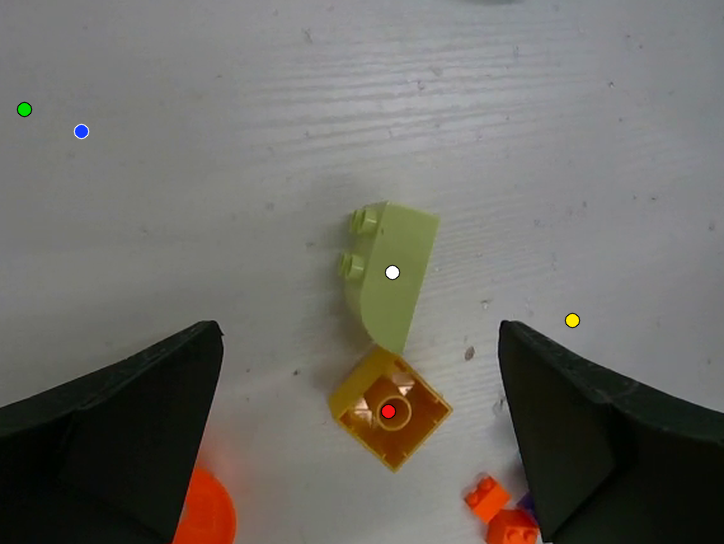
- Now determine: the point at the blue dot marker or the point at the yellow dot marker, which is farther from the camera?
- The point at the yellow dot marker.
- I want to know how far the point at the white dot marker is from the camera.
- 0.160 m.
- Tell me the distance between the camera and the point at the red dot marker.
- 0.179 m.
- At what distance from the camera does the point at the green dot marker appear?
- 0.161 m.
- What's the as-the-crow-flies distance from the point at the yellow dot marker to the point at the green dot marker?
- 0.217 m.
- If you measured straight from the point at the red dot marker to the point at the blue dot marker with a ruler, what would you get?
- 0.141 m.
